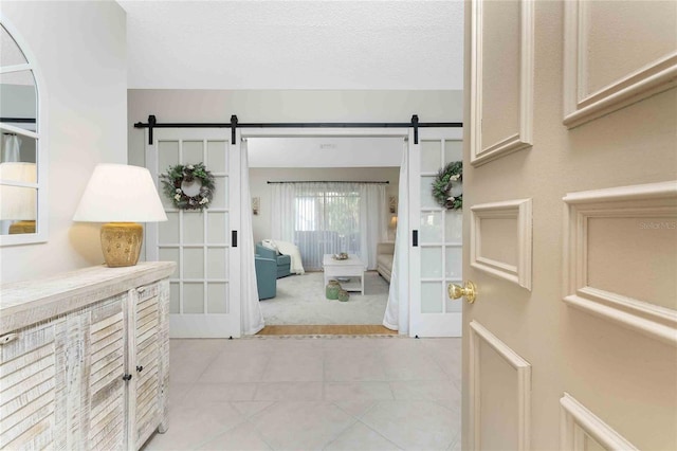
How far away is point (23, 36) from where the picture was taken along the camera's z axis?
118 centimetres

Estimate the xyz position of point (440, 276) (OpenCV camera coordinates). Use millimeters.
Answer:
(1010, 508, 2959)

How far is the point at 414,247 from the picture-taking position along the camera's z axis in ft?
9.61

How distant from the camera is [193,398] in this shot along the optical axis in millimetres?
1906

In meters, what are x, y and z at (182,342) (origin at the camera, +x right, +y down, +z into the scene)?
(-1.46, 1.09, 2.79)

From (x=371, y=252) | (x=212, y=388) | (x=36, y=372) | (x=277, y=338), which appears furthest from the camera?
(x=371, y=252)

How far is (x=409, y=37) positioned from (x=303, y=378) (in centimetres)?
252

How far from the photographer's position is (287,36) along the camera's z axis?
81.5 inches

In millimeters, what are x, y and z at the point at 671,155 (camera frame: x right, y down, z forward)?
(368, -78, 331)

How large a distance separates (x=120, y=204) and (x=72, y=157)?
349 millimetres

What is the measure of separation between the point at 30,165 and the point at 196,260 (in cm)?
181

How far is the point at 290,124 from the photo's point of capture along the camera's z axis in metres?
2.88

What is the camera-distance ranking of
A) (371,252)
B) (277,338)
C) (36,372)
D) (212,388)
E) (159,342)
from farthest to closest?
(371,252) > (277,338) > (212,388) > (159,342) > (36,372)

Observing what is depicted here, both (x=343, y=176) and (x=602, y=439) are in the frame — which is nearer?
(x=602, y=439)

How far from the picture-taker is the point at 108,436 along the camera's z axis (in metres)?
1.19

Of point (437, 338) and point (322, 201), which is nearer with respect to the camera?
point (437, 338)

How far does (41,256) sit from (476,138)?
171 cm

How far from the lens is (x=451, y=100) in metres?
2.91

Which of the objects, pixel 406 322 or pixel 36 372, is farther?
pixel 406 322

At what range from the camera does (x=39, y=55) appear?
1.25 metres

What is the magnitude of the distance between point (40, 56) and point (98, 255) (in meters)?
0.92

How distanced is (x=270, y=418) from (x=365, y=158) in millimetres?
5377

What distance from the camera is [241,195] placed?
9.64ft
